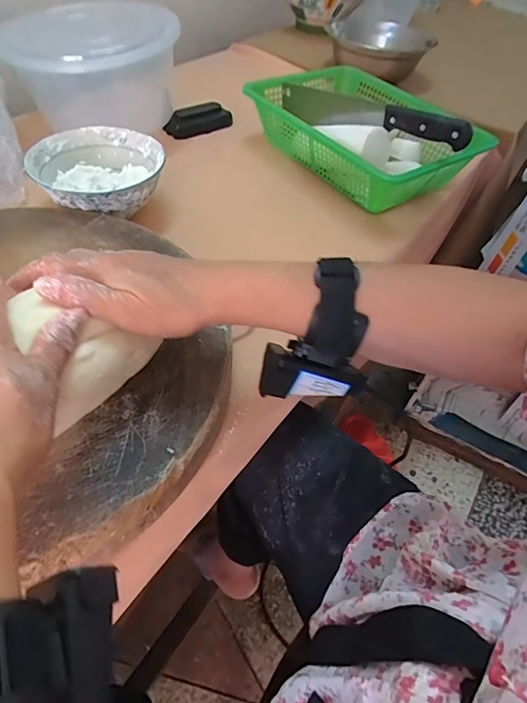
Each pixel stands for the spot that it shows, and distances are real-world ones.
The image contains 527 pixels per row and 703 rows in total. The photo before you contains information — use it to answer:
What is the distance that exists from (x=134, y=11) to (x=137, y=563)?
2.179ft

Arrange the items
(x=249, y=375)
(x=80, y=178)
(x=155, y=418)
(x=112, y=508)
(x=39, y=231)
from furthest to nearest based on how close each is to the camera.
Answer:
(x=80, y=178) > (x=39, y=231) > (x=249, y=375) > (x=155, y=418) > (x=112, y=508)

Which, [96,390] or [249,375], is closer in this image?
[96,390]

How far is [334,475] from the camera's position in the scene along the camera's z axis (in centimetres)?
43.2

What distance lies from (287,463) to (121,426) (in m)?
0.203

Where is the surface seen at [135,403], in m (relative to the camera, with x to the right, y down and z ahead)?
(-0.093, 0.038, 0.308)

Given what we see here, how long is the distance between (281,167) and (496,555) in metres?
0.513

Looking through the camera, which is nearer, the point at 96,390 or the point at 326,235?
the point at 96,390

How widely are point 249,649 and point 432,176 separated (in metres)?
0.900

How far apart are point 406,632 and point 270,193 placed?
48.0 cm

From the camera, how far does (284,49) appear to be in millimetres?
951

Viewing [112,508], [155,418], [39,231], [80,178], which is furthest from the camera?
[80,178]

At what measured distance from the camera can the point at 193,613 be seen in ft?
2.446

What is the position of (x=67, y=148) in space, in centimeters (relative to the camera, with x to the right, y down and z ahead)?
(-23.4, -24.2, 50.7)

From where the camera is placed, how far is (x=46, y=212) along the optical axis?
43.4cm

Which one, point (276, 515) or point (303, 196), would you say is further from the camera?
point (303, 196)

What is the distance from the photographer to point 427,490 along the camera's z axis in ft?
3.552

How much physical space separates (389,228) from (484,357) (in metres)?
0.354

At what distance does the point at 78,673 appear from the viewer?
0.585ft

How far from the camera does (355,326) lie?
27.0cm

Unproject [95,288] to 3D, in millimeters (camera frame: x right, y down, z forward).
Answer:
(-101, -38, 255)

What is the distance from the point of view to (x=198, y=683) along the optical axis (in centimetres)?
79.6

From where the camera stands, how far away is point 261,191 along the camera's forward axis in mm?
552
